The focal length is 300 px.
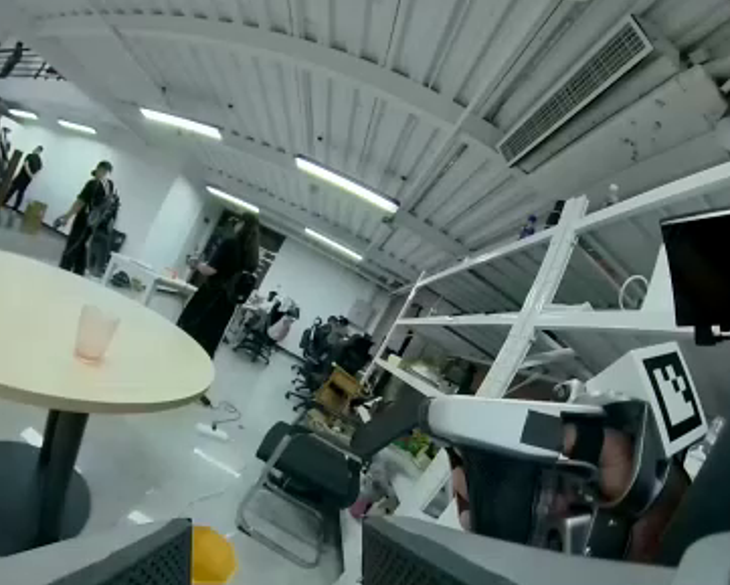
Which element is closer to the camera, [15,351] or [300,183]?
[15,351]

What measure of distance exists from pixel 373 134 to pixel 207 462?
3247 mm

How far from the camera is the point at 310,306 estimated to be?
549.1cm

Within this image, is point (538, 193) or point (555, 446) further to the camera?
point (538, 193)

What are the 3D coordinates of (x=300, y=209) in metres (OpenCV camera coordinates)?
(-1.118, -1.533, 5.573)

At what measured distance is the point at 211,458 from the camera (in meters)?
1.485

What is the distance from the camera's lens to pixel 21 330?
35.2cm

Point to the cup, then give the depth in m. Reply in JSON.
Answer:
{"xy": [96, 330], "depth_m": 0.422}

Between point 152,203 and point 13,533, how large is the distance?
551.6 centimetres

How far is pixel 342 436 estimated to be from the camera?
1836mm

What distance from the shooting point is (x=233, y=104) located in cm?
339.3

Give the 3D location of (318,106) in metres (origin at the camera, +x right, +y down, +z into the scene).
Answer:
(-0.376, -1.896, 3.004)

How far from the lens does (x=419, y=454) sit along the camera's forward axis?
1.724 m

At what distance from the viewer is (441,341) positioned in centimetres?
274.4

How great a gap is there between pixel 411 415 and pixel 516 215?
2.687 metres

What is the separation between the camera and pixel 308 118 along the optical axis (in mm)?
3260

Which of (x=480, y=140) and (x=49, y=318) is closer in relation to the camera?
(x=49, y=318)

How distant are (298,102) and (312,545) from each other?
3779 mm
